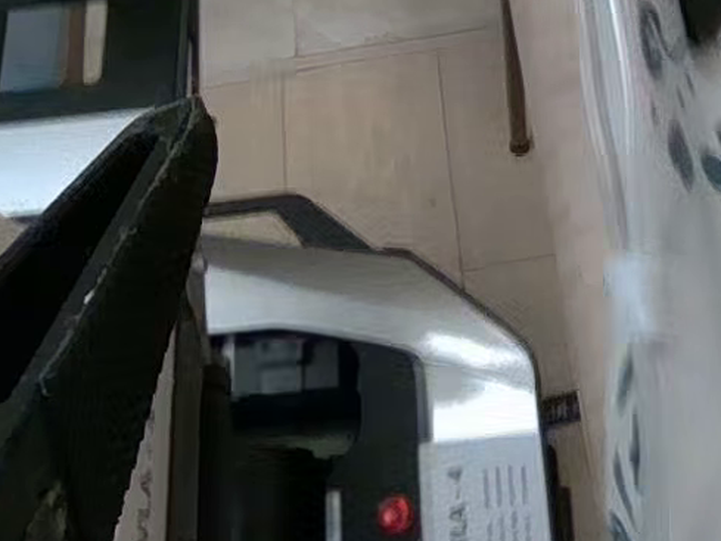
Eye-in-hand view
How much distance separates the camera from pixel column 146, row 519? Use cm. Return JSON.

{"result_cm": 45.4}

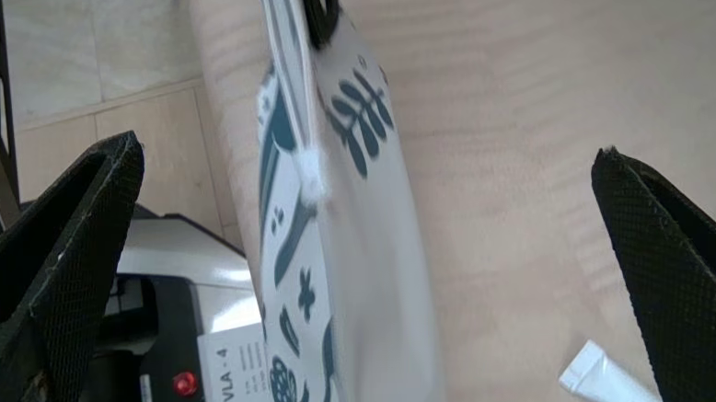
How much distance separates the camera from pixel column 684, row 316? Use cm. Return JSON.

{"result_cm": 9.4}

